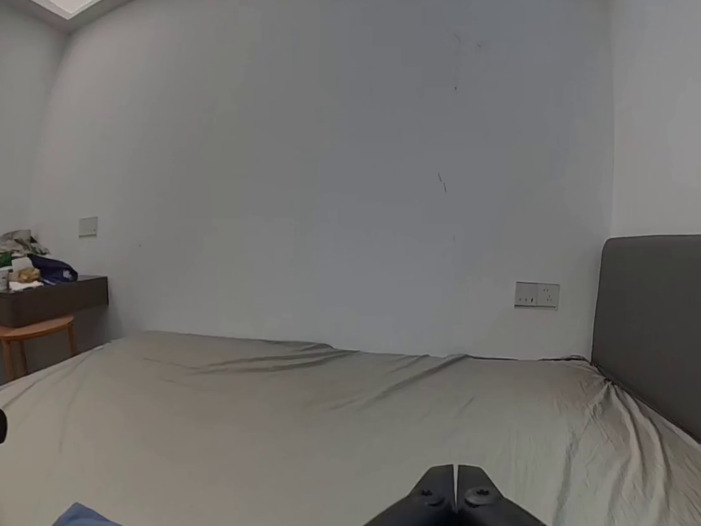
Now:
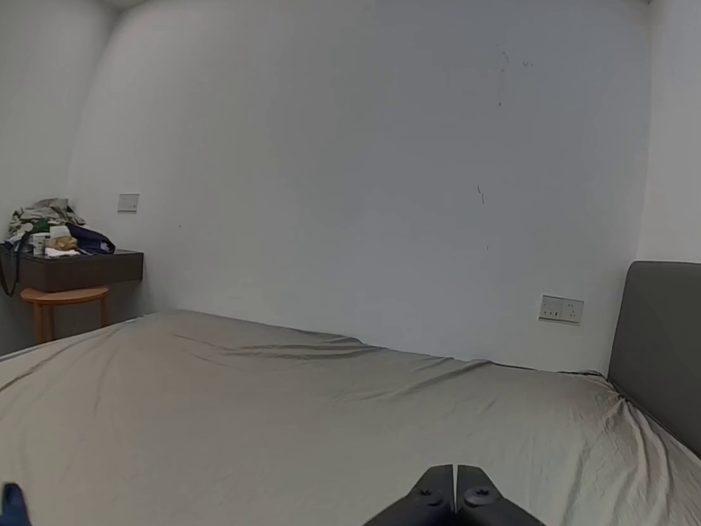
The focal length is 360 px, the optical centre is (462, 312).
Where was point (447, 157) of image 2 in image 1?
[405, 146]
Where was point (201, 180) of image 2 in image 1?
[157, 196]
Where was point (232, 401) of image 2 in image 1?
[197, 423]
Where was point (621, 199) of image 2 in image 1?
[590, 175]
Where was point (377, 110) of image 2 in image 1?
[329, 105]
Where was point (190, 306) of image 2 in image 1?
[158, 326]
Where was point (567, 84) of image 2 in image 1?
[525, 62]
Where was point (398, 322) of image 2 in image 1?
[368, 323]
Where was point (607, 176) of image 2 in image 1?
[574, 153]
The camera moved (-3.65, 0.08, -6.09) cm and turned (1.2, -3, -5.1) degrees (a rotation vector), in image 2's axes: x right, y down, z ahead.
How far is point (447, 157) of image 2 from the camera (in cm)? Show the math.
In image 1: (405, 146)
Lens distortion: too large to triangulate
Estimated depth: about 132.2 cm
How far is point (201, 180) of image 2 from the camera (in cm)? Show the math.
In image 1: (157, 196)
Lens distortion: too large to triangulate
Estimated depth: about 129.7 cm
